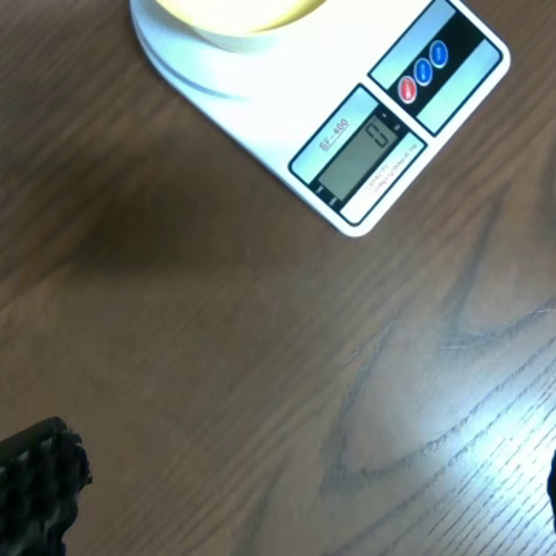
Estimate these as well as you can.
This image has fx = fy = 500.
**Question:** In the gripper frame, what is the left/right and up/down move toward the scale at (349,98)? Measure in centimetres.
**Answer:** Right by 1.7 cm, then up by 3.7 cm.

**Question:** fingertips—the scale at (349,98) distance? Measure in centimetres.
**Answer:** 24.6 cm.

